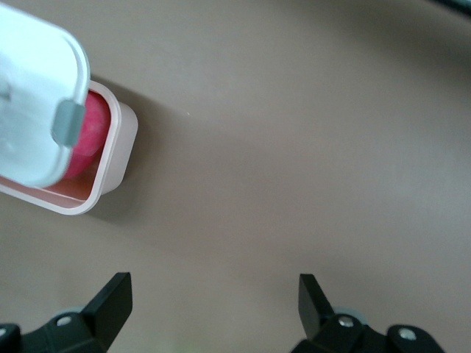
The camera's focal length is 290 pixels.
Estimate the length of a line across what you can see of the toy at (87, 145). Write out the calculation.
Actual span ≈ 13.9 cm
Endpoints: (79, 173), (102, 97)
Span in pixels = √((102 - 79)² + (173 - 97)²) = 79 px
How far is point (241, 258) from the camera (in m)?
0.603
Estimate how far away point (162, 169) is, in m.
0.593
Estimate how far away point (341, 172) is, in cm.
56.1
